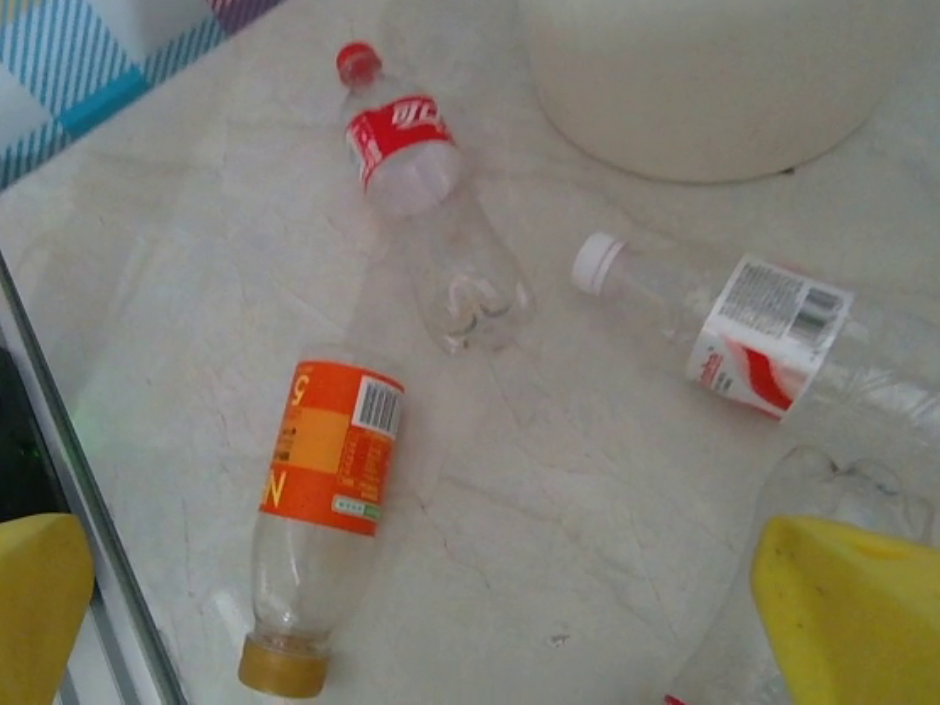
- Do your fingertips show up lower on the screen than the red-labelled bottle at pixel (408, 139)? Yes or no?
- Yes.
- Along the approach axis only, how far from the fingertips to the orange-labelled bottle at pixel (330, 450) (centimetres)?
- 17.9 cm.
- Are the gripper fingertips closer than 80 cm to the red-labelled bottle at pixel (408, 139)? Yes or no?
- Yes.
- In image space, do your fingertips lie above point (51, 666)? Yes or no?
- Yes.
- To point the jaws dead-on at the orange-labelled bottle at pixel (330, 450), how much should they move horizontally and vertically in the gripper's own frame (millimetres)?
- Left: 40 mm, down: 126 mm.
